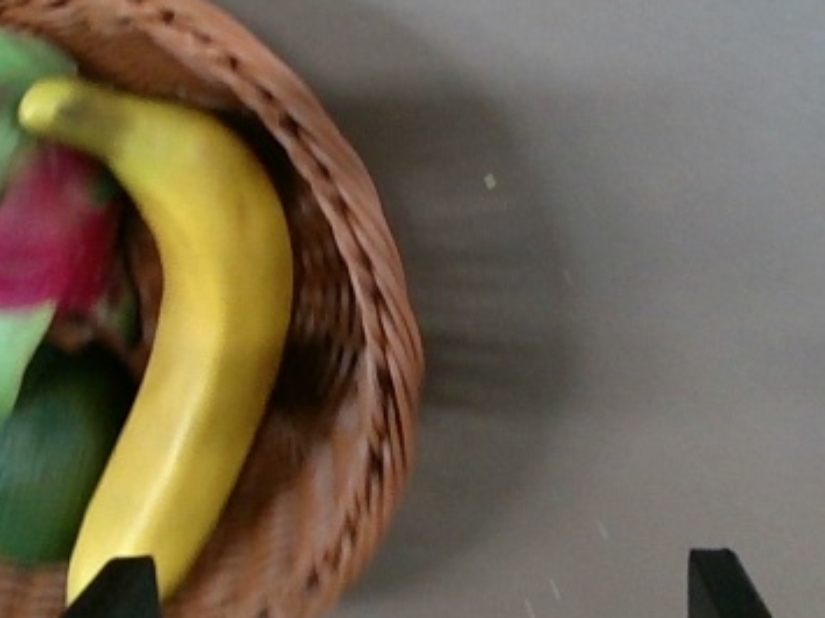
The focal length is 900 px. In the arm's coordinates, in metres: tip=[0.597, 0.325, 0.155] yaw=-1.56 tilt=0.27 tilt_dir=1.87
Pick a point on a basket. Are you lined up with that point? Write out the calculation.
Basket: at (305, 519)
Spot straight below the gripper: (566, 324)
Error right in the image: about -0.079 m
Error up in the image: about -0.057 m
Image right, in the arm's axes = (cos(yaw), sin(yaw)) = (cos(-1.56), sin(-1.56)) = (0.011, -1.000)
Image up, in the arm's axes = (-sin(yaw), cos(yaw)) = (1.000, 0.011)
Move = error right * image right + error up * image up = -0.079 * (0.011, -1.000) + (-0.057) * (1.000, 0.011) = (-0.058, 0.078) m
New position = tip + move = (0.597, 0.325) + (-0.058, 0.078) = (0.539, 0.403) m
Distance to move = sqrt((-0.058)^2 + 0.078^2) = 0.097 m
Lined up (within 0.02 m)? 0.097 >= 0.02, so no
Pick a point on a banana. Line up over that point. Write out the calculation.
Banana: at (203, 191)
Spot straight below the gripper: (566, 324)
Error right in the image: about -0.098 m
Error up in the image: about 0.055 m
Image right, in the arm's axes = (cos(yaw), sin(yaw)) = (cos(-1.56), sin(-1.56)) = (0.011, -1.000)
Image up, in the arm's axes = (-sin(yaw), cos(yaw)) = (1.000, 0.011)
Move = error right * image right + error up * image up = -0.098 * (0.011, -1.000) + 0.055 * (1.000, 0.011) = (0.054, 0.099) m
New position = tip + move = (0.597, 0.325) + (0.054, 0.099) = (0.651, 0.424) m
Distance to move = sqrt(0.054^2 + 0.099^2) = 0.113 m
Lined up before moving (within 0.02 m)? 0.113 >= 0.02, so no
